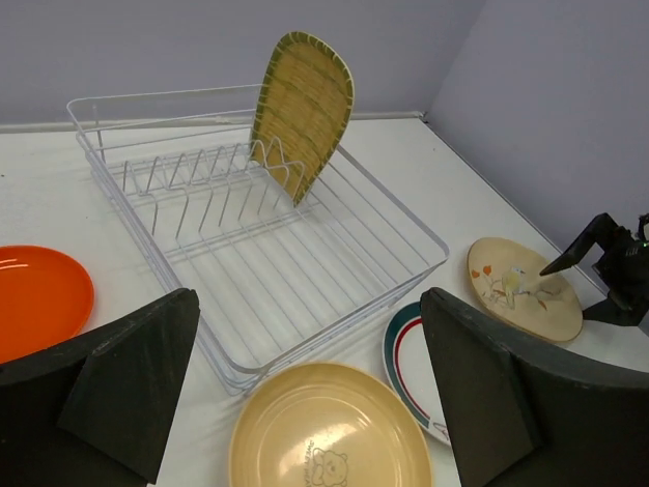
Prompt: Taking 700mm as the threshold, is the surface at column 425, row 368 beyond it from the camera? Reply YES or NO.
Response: NO

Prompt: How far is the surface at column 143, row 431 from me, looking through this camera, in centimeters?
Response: 10.5cm

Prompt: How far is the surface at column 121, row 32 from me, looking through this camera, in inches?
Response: 22.9in

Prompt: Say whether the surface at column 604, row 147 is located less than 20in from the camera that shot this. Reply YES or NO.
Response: NO

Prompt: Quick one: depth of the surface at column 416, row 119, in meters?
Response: 0.991m

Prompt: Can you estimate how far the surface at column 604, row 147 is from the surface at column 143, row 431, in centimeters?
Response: 87.4cm

